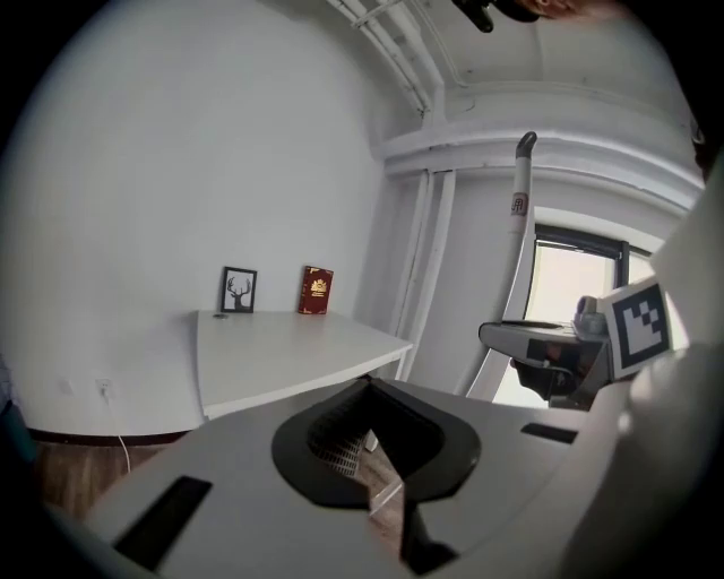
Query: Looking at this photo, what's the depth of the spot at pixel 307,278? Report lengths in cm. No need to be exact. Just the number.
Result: 91
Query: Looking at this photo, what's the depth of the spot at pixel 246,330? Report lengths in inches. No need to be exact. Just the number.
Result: 21
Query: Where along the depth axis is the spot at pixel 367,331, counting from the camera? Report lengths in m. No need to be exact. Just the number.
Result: 0.86
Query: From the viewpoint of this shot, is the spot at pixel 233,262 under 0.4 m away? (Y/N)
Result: N.
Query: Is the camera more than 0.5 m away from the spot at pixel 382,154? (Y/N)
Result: Y.
